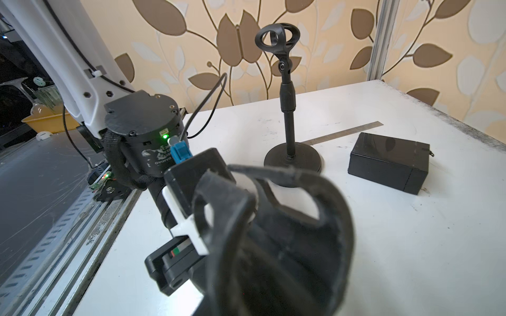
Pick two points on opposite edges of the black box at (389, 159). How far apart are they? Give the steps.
Actual size ~ 8.0 cm
Edge pixels: (384, 185), (395, 137)
Size in pixels = sqrt((395 - 384)**2 + (185 - 137)**2) = 49 px
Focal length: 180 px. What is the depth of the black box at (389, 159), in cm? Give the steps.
Distance = focal length * actual size / size in pixels = 180 * 8.0 / 49 = 29.4 cm
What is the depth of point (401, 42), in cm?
52.0
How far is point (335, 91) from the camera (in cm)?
58.7
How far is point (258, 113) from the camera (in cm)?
56.3
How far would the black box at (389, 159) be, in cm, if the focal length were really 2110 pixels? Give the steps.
Distance = focal length * actual size / size in pixels = 2110 * 8.0 / 49 = 344.5 cm
